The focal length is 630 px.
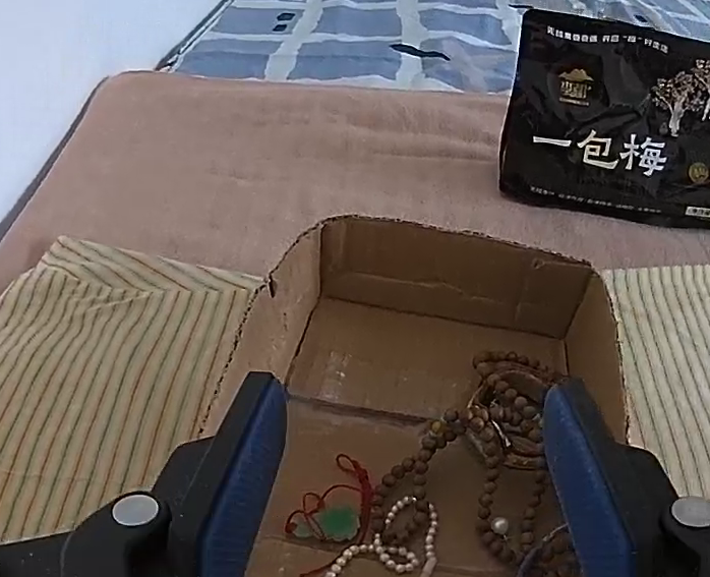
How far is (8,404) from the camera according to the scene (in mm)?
315

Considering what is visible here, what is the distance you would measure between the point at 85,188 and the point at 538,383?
1.224 ft

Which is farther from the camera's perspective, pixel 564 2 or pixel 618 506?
pixel 564 2

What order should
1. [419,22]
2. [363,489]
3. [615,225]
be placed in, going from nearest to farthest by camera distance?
[363,489] → [615,225] → [419,22]

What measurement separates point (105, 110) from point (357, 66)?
289 mm

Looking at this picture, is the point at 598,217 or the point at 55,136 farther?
the point at 55,136

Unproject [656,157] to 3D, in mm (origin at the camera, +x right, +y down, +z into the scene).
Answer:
(235, -100, 442)

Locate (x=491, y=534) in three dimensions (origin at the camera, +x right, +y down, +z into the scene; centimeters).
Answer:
(6.1, 11.6, 27.2)

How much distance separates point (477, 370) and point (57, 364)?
0.241 metres

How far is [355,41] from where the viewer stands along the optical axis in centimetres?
75.6

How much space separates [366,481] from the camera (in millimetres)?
294

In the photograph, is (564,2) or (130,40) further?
(564,2)

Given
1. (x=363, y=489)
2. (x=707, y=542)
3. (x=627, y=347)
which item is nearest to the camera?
(x=707, y=542)

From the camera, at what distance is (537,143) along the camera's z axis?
0.450m

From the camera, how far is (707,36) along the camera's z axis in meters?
0.917

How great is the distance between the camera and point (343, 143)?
53.8cm

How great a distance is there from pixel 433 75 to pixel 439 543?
537 mm

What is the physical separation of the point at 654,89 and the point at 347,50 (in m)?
0.406

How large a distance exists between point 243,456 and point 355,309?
282 mm

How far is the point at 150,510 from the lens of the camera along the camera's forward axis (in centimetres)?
8.1

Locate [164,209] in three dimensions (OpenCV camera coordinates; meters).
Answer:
(-0.145, -0.058, 0.459)

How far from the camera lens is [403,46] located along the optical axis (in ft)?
2.380

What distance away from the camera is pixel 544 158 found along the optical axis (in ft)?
1.494
